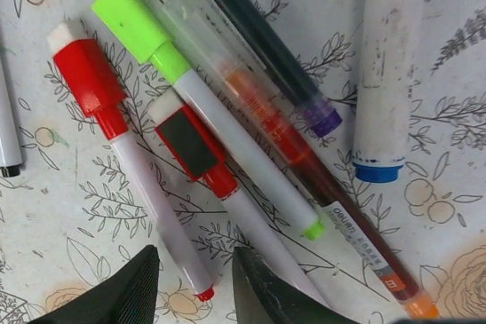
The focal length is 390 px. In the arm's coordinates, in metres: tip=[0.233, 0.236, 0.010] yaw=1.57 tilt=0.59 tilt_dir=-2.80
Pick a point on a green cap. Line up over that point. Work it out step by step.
Green cap: at (128, 21)
Where the gripper would land: (195, 254)
Error right in the image ≈ -0.018 m
Error up in the image ≈ 0.082 m
Image right, in the arm's axes = (cos(yaw), sin(yaw)) = (cos(1.57), sin(1.57)) = (0.001, 1.000)
Image up, in the arm's axes = (-sin(yaw), cos(yaw)) = (-1.000, 0.001)
Move = error right × image right + error up × image up = -0.018 × (0.001, 1.000) + 0.082 × (-1.000, 0.001) = (-0.082, -0.018) m
Goal = tip + move = (0.233, 0.236) + (-0.082, -0.018) = (0.151, 0.218) m
Distance to move = √((-0.082)² + (-0.018)²) = 0.084 m
Lined up before the move (within 0.02 m)? 0.084 ≥ 0.02, so no
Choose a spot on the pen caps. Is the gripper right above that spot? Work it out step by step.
Pen caps: at (190, 146)
Where the gripper would land: (195, 254)
Error right in the image ≈ 0.001 m
Error up in the image ≈ 0.043 m
Image right, in the arm's axes = (cos(yaw), sin(yaw)) = (cos(1.57), sin(1.57)) = (0.001, 1.000)
Image up, in the arm's axes = (-sin(yaw), cos(yaw)) = (-1.000, 0.001)
Move = error right × image right + error up × image up = 0.001 × (0.001, 1.000) + 0.043 × (-1.000, 0.001) = (-0.043, 0.001) m
Goal = tip + move = (0.233, 0.236) + (-0.043, 0.001) = (0.190, 0.237) m
Distance to move = √((-0.043)² + 0.001²) = 0.043 m
Lined up (within 0.02 m)? 0.043 ≥ 0.02, so no
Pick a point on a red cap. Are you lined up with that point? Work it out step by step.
Red cap: at (83, 70)
Where the gripper would land: (195, 254)
Error right in the image ≈ -0.036 m
Error up in the image ≈ 0.068 m
Image right, in the arm's axes = (cos(yaw), sin(yaw)) = (cos(1.57), sin(1.57)) = (0.001, 1.000)
Image up, in the arm's axes = (-sin(yaw), cos(yaw)) = (-1.000, 0.001)
Move = error right × image right + error up × image up = -0.036 × (0.001, 1.000) + 0.068 × (-1.000, 0.001) = (-0.068, -0.036) m
Goal = tip + move = (0.233, 0.236) + (-0.068, -0.036) = (0.165, 0.200) m
Distance to move = √((-0.068)² + (-0.036)²) = 0.077 m
Lined up (within 0.02 m)? 0.077 ≥ 0.02, so no
